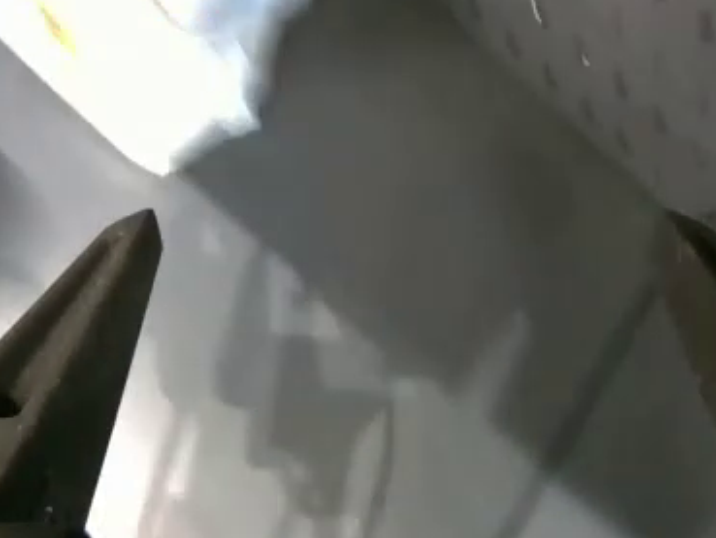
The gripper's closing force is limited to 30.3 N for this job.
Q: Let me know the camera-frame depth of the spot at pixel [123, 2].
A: 176 millimeters.
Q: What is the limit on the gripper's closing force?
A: 30.3 N
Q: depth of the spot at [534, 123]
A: 318 millimeters.
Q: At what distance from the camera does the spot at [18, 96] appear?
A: 251 millimeters.
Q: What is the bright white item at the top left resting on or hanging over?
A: The bright white item is on or just above a shiny grey surface.
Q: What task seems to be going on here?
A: Unclear, perhaps reaching for something with a gripper
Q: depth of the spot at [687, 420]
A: 315 millimeters.
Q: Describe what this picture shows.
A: A close-up, blurry view between two dark pointed gripper fingers shows a shiny grey surface with shadows and reflections, a bright white item at the top left and a grey dotted surface at the top right.
